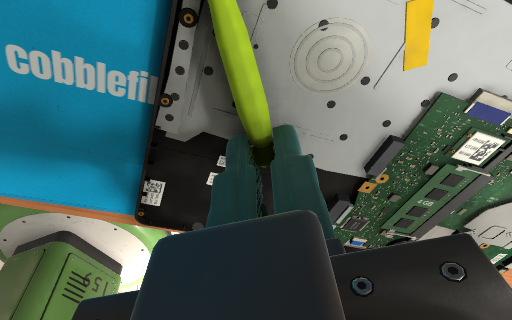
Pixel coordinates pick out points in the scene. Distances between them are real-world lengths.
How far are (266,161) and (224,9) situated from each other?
0.07 metres

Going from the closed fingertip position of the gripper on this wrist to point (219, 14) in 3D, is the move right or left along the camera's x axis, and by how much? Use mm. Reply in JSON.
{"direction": "left", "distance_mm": 19}

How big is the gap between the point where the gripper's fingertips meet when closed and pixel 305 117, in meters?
0.03

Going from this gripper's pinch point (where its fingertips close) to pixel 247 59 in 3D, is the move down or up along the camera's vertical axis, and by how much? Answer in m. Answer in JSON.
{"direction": "up", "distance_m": 0.036}

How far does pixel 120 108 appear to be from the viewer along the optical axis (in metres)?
0.16

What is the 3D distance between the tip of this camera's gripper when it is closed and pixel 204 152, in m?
0.04

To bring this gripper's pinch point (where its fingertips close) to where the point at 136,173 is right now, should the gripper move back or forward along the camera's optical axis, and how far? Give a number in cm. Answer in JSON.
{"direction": "forward", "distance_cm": 3.7}

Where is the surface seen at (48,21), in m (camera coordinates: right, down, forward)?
(-0.088, -0.059, 0.133)

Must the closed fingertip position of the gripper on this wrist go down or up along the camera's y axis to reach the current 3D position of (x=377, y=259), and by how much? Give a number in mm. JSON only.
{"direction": "down", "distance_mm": 25}

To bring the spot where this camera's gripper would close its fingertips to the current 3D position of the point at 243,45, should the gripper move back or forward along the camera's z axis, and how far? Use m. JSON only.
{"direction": "back", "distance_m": 0.038}

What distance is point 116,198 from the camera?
0.21 meters

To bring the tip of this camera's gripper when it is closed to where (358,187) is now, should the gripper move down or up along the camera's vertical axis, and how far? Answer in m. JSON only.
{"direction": "down", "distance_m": 0.022}

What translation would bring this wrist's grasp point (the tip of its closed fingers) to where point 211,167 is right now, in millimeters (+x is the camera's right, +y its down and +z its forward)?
(-32, 8, 30)

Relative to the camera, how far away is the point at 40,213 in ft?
1.97

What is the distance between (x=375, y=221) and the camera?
228 millimetres

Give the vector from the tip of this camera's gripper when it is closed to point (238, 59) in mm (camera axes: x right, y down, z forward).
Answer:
(-12, -36, -36)

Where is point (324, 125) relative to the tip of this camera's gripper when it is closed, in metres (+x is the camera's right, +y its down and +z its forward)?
(0.032, -0.015, 0.012)

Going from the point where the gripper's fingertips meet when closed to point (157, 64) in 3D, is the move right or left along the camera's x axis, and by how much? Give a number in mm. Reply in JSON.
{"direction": "left", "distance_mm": 52}
